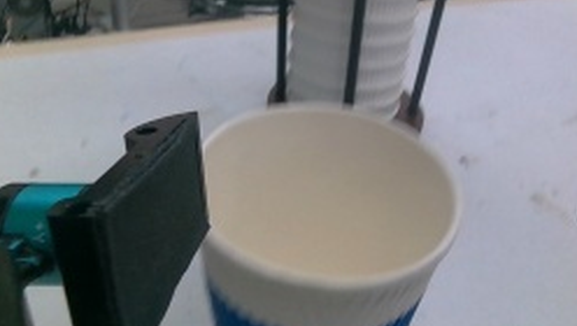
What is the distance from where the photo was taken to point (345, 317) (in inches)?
5.24

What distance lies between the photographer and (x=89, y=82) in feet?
1.22

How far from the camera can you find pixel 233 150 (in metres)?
0.17

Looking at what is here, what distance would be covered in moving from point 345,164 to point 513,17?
0.50 m

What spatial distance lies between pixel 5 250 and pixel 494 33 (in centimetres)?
53.8

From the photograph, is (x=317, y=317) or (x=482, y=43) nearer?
(x=317, y=317)

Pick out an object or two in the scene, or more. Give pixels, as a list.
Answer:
- single paper cup (322, 252)

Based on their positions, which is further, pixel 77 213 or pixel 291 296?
pixel 291 296

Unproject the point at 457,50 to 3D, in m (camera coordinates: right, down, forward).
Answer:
(0.163, -0.109, 0.469)

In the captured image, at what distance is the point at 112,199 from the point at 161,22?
2186mm

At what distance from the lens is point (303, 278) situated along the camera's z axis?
4.97 inches

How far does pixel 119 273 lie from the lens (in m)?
0.07

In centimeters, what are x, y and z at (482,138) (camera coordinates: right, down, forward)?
(13.7, -1.7, 34.3)

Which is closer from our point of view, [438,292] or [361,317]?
[361,317]

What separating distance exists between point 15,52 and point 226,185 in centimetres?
32.0

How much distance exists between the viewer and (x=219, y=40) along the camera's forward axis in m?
0.45

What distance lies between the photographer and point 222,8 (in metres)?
1.21

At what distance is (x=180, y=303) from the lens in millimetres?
221
